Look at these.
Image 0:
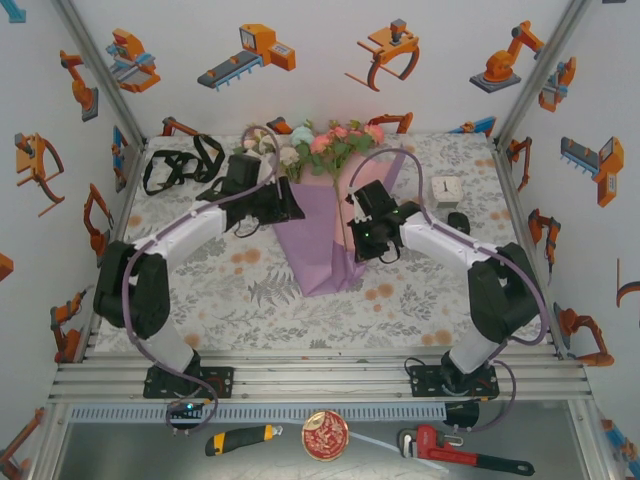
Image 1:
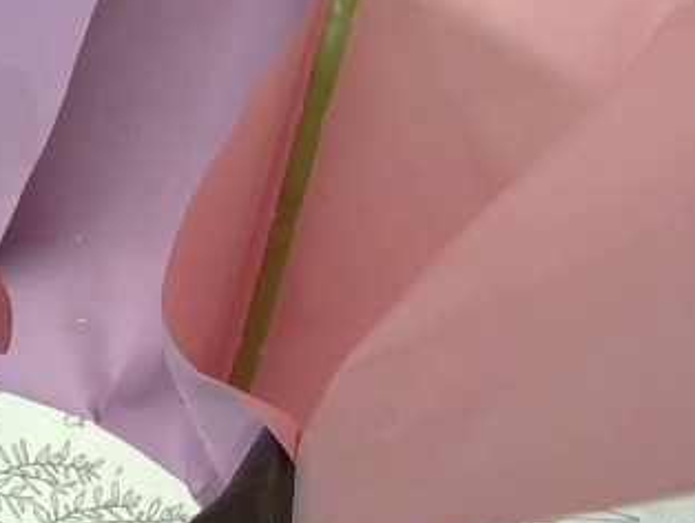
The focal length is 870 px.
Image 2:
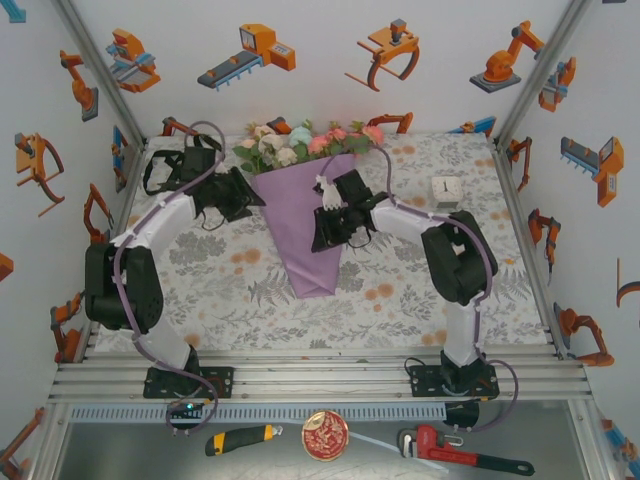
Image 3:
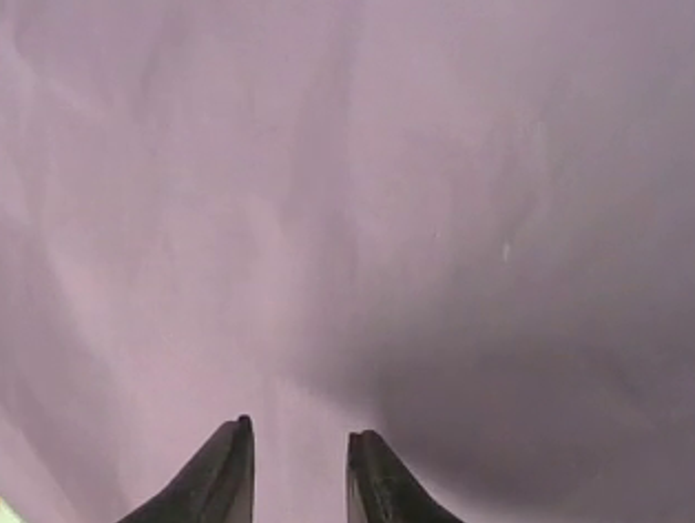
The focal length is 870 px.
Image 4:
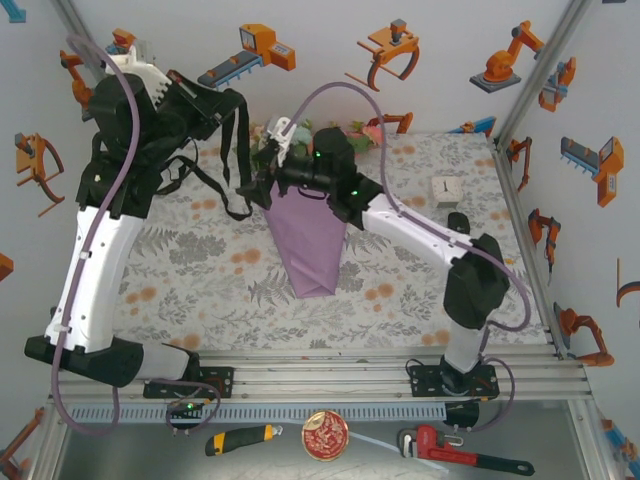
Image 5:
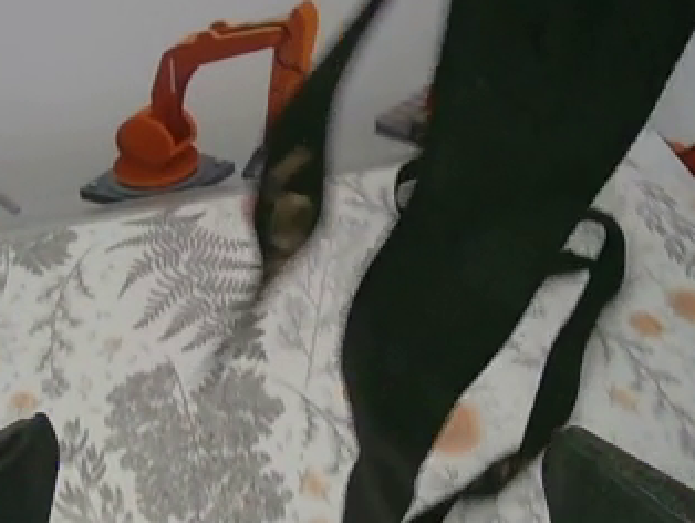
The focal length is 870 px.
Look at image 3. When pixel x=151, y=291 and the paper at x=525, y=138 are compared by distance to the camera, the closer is the paper at x=525, y=138.
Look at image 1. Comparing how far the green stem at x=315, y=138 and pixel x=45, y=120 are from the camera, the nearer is pixel x=45, y=120.
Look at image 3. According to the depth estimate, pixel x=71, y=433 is 23.9 centimetres from the camera.
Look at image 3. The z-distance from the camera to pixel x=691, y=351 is 14.6 centimetres.
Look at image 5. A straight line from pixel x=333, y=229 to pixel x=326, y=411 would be 15.6 centimetres long.
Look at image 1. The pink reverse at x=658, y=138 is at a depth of 17.1 centimetres.
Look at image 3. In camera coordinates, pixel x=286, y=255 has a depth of 18.5 centimetres.
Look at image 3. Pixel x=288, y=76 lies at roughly 17.5 centimetres from the camera.
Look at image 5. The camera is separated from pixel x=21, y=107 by 61.7 centimetres.
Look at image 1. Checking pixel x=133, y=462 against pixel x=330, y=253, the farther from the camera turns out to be pixel x=133, y=462.
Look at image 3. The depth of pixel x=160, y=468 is 22.2 centimetres.
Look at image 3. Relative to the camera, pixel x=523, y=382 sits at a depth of 16.2 centimetres.
